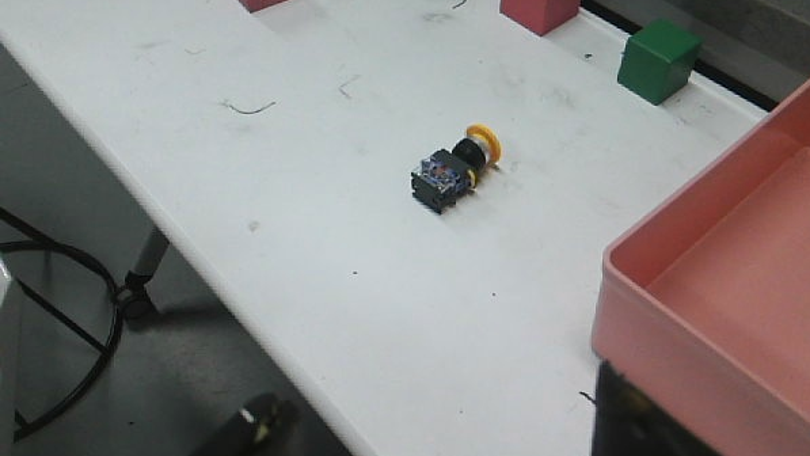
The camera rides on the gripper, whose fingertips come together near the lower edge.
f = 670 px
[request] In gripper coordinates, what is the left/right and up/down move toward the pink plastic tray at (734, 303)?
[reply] right by 21.5 cm and down by 13.3 cm
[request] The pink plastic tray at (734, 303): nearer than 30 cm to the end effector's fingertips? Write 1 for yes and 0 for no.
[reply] 0
